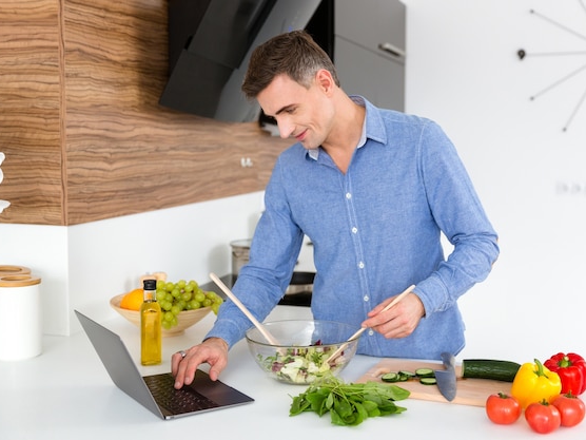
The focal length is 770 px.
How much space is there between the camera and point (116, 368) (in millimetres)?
1467

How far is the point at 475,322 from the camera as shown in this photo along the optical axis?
13.0 ft

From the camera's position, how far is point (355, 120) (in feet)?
5.96

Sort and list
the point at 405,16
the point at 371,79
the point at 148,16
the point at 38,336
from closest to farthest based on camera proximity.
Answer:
the point at 38,336 < the point at 148,16 < the point at 371,79 < the point at 405,16

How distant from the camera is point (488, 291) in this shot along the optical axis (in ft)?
13.0

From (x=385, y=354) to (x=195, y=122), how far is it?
1.14 metres

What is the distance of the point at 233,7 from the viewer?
2.26 m

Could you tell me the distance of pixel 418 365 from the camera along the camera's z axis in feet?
5.32

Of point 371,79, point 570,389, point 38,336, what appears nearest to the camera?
point 570,389

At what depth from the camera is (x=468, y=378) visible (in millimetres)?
1512

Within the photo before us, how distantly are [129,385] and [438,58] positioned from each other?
10.1ft

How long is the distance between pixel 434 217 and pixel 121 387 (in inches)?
30.9

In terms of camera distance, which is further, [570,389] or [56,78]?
[56,78]

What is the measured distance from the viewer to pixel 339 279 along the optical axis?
1852 millimetres

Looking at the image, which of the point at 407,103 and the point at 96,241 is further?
the point at 407,103

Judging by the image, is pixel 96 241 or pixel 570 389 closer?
pixel 570 389

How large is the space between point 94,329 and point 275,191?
62 centimetres

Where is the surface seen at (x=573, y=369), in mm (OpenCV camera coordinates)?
(511, 272, 1405)

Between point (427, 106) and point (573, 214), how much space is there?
0.94 m

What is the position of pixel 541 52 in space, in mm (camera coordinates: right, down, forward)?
(1235, -834, 3843)

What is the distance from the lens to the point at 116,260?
216cm

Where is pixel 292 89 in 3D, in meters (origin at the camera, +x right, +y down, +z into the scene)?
(0.00, -0.28, 1.65)

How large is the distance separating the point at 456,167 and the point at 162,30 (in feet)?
3.46
